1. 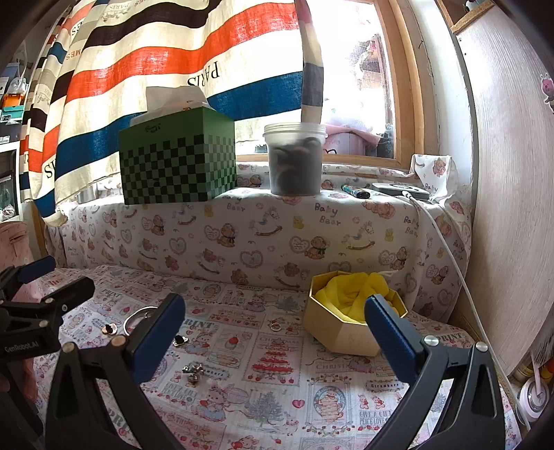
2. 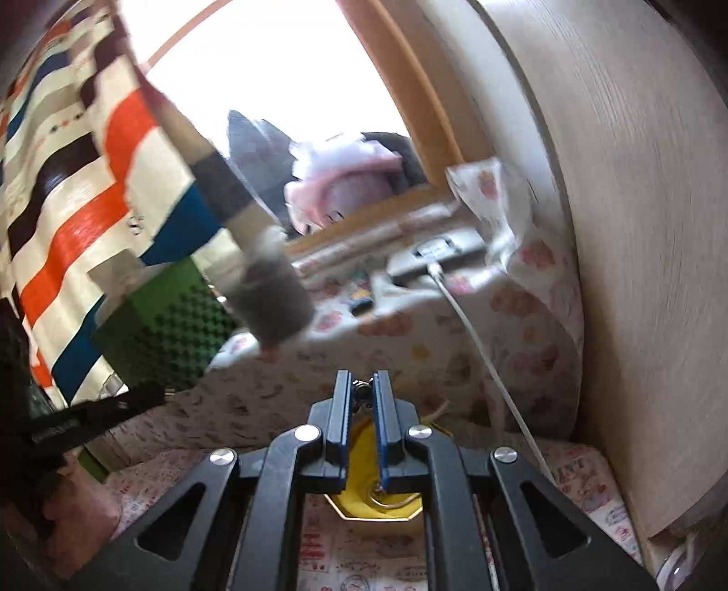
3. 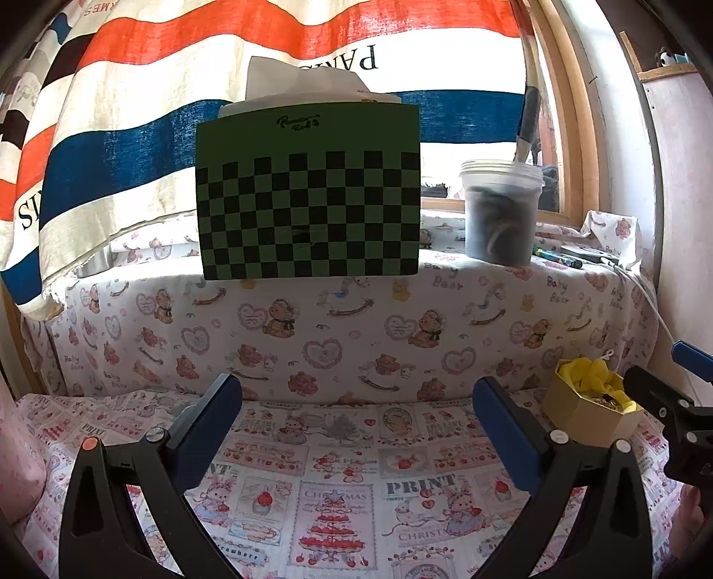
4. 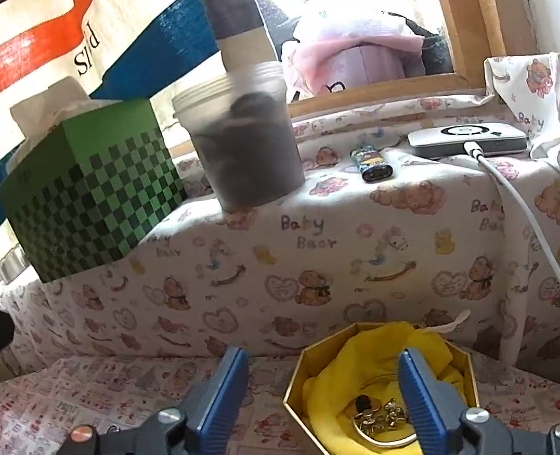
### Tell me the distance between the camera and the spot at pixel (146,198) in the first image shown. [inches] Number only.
11.3

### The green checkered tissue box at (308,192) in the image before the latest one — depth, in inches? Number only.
7.1

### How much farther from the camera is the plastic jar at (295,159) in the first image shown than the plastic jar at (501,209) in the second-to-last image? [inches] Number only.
2.0

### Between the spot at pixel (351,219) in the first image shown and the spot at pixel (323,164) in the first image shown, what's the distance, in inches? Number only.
5.8

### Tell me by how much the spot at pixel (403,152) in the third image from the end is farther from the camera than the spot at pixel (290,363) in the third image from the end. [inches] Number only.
3.9

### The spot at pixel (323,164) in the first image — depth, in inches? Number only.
14.5

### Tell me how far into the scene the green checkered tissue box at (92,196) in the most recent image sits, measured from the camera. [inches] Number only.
9.1

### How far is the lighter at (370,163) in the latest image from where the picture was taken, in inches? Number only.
8.8

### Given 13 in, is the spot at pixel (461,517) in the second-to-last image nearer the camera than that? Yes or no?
Yes.

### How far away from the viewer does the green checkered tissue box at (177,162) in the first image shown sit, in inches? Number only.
10.2

